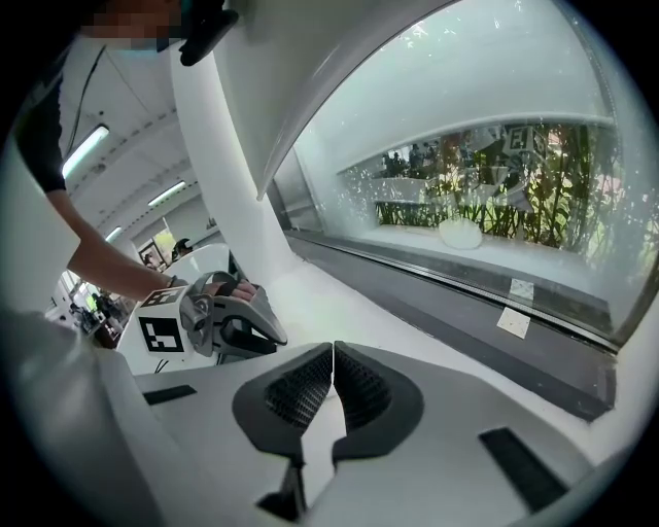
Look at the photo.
Q1. Depth estimate for pixel (427, 254), please. I need it in inches.
A1. The estimated depth of pixel (427, 254) from the camera is 12.7 in.

Q2. Depth estimate for pixel (455, 367), please. I need it in inches.
A2. The estimated depth of pixel (455, 367) from the camera is 6.0 in.

Q3. Depth estimate for pixel (302, 236), please. I need it in inches.
A3. The estimated depth of pixel (302, 236) from the camera is 35.8 in.

Q4. Depth estimate for pixel (389, 131), please. I need it in inches.
A4. The estimated depth of pixel (389, 131) from the camera is 12.3 in.

Q5. Depth estimate for pixel (452, 257), please. I need it in inches.
A5. The estimated depth of pixel (452, 257) from the camera is 10.9 in.

